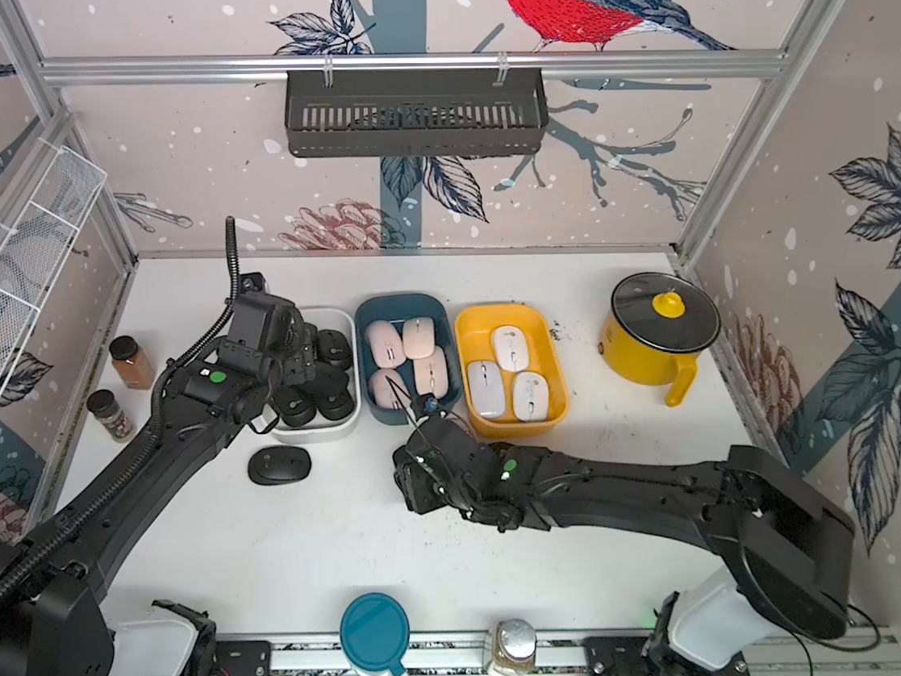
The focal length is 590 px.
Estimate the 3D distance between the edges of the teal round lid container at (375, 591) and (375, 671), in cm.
8.5
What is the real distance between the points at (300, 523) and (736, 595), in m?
0.57
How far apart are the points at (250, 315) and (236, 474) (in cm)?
40.5
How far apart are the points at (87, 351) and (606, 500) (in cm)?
98.3
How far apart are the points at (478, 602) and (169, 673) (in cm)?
40.7
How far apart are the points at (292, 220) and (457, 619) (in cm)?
79.4
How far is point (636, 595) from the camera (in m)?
0.81
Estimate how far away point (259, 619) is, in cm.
79.6
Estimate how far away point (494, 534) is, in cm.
87.0
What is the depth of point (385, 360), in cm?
103.3
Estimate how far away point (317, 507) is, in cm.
90.0
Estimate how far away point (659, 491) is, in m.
0.51
